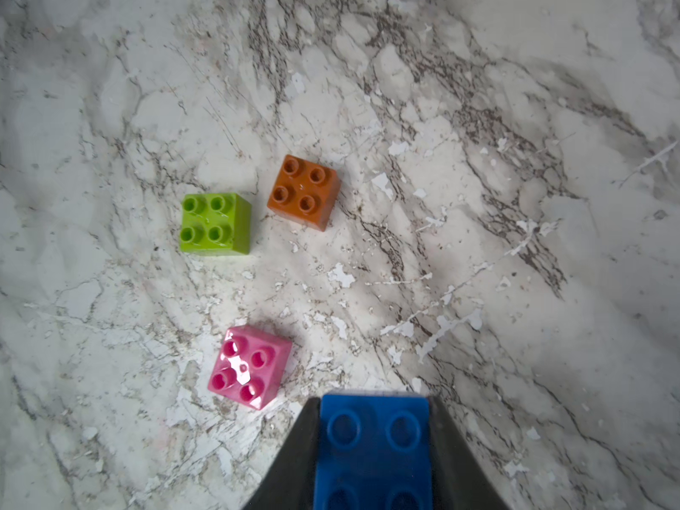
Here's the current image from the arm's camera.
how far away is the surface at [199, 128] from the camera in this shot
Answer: 20.3 cm
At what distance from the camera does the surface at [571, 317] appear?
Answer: 14.9 cm
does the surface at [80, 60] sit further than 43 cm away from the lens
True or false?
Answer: false
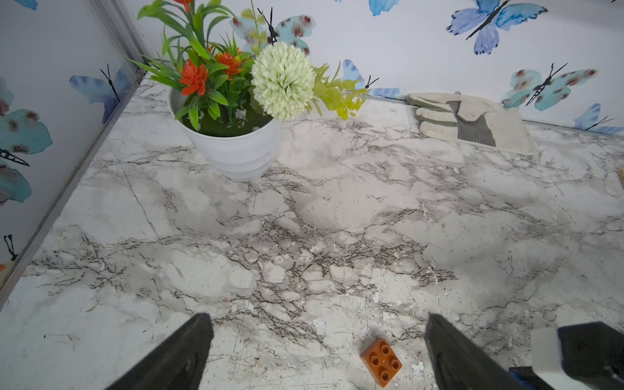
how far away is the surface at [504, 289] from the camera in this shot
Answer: 31.2 cm
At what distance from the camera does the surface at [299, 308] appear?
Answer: 27.3 cm
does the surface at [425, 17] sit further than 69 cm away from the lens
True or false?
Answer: false
